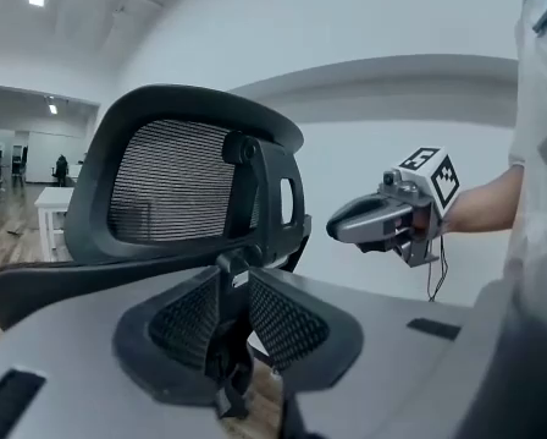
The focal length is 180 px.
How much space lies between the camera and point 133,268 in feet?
0.394

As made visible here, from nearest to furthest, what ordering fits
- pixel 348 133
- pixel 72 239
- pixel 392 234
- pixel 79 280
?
pixel 79 280
pixel 72 239
pixel 392 234
pixel 348 133

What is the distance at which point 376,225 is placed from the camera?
0.210m

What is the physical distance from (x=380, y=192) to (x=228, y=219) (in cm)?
22.5

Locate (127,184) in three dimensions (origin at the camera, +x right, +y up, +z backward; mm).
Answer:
(-136, 29, -137)

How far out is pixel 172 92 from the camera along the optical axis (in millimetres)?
107

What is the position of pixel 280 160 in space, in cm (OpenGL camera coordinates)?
(0.7, 5.5, -17.0)

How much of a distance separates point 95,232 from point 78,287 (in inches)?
2.51

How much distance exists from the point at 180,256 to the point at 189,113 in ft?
0.416

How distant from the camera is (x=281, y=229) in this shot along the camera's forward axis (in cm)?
17.2

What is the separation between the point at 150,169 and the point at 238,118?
3.89 inches

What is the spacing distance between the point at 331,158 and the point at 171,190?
665 millimetres

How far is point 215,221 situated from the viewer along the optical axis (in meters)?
0.197

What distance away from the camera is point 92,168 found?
4.58 inches

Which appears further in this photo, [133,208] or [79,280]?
[133,208]

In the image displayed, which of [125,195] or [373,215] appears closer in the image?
[125,195]

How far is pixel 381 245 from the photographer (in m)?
0.239

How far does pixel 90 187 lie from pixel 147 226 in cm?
6.9

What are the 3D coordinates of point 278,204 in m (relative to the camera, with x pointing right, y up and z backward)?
(0.005, 0.013, -0.166)

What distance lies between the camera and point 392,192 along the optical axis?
246 mm

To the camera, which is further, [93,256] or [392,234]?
[392,234]

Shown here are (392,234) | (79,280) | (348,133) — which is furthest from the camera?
(348,133)

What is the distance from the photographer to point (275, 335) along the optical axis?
0.316 ft
